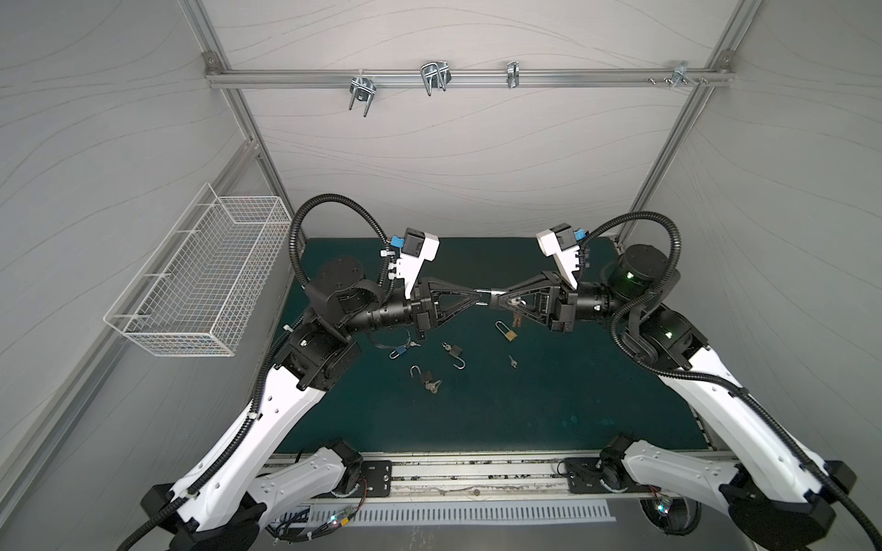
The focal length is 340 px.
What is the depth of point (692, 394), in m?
0.440
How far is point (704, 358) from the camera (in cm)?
44.4
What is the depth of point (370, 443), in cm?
83.1
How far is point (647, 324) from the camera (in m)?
0.465
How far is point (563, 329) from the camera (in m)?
0.470
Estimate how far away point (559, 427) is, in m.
0.830
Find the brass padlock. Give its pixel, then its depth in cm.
(510, 335), 97.8 cm
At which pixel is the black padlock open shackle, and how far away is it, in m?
(456, 350), 0.950 m
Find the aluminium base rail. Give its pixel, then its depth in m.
(574, 469), 0.768 m
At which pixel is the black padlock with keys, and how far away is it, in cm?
(433, 385), 88.5 cm
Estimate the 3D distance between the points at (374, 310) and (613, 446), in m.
0.573
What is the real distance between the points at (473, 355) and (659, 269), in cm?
60.5
